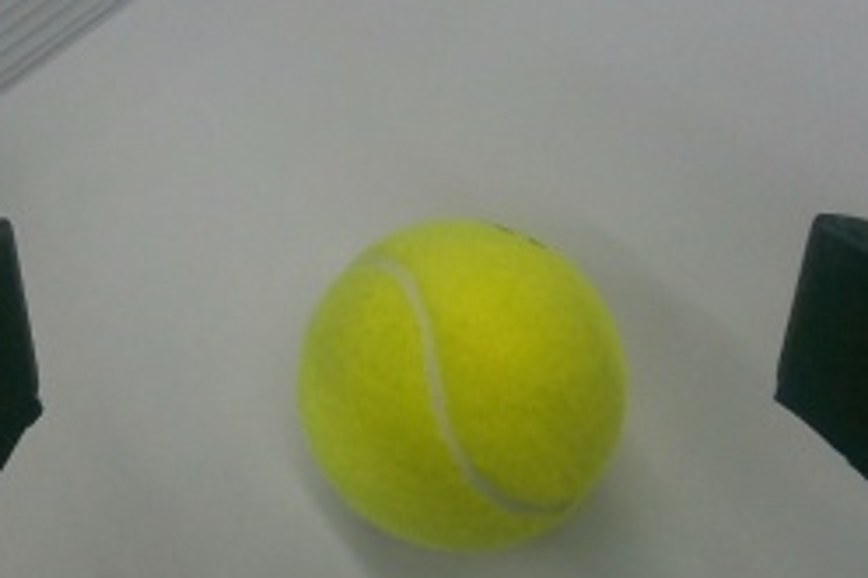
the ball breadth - 2.4 inches
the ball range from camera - 5.1 inches
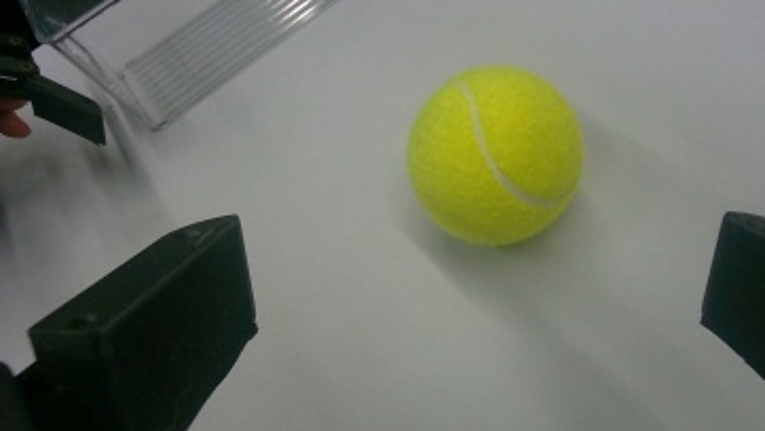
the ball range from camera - 5.7 inches
